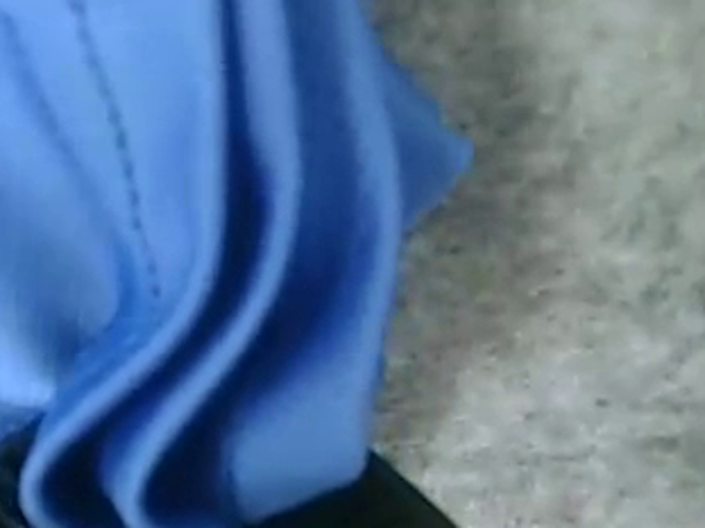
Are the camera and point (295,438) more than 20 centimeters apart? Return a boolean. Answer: False
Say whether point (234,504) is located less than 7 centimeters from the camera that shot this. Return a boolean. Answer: False
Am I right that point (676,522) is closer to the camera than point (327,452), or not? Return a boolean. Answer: False
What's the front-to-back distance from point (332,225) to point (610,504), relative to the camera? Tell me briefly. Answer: Roughly 3.3 centimeters farther from the camera.
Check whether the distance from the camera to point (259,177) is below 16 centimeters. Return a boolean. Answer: True
